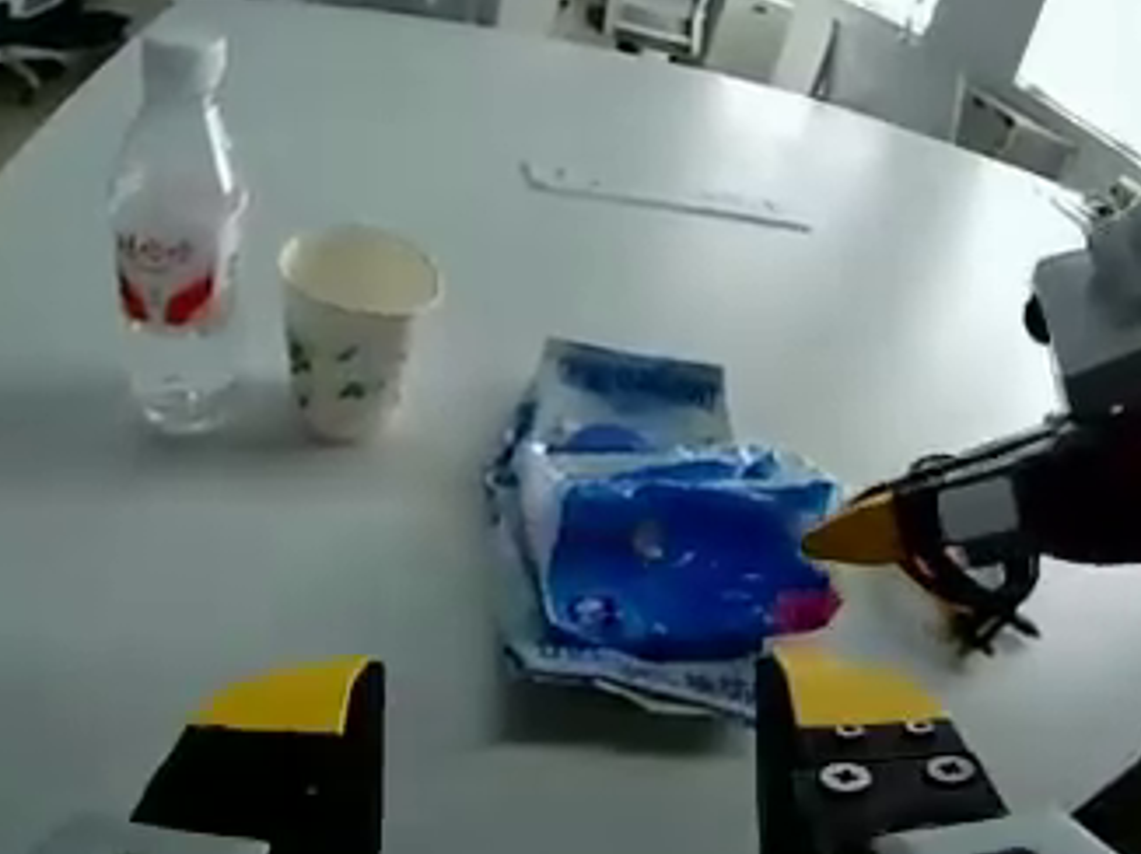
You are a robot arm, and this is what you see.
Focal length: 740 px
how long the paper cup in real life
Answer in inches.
Approximately 4 in.
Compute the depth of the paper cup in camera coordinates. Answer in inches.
Approximately 11 in.
